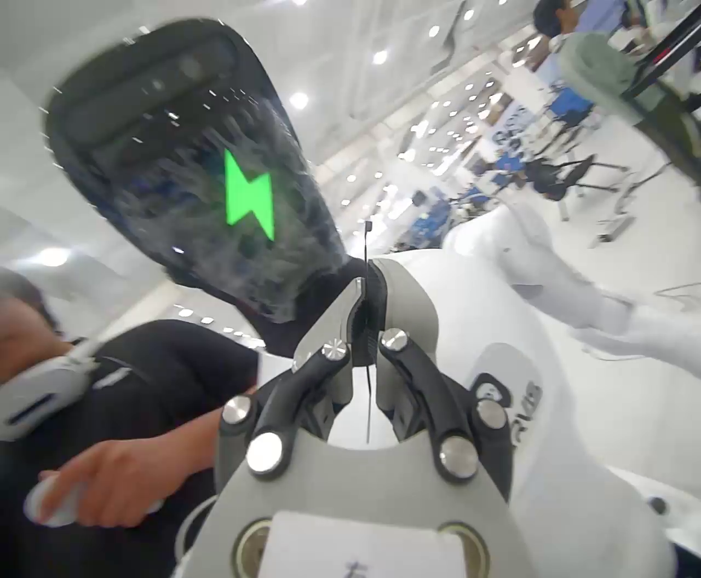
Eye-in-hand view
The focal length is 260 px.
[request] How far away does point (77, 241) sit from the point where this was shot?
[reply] 2.94 metres
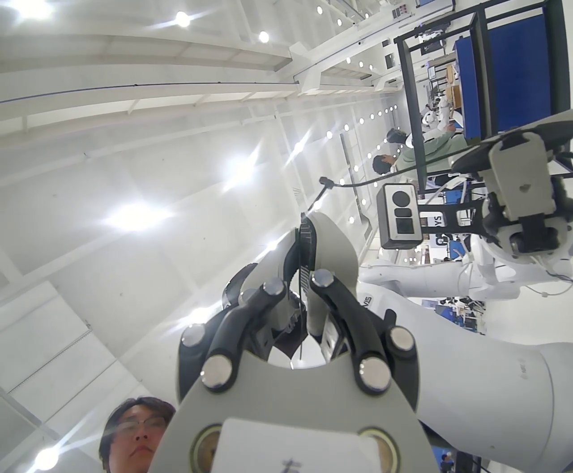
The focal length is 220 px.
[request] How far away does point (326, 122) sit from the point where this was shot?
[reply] 6.33 metres
